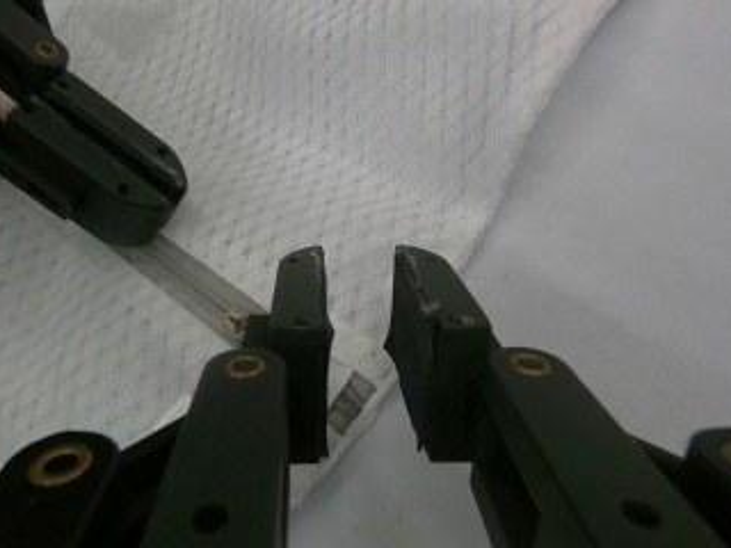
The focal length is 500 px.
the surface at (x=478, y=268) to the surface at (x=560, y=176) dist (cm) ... 3.5
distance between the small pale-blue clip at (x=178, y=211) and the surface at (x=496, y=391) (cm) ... no small pale-blue clip in view
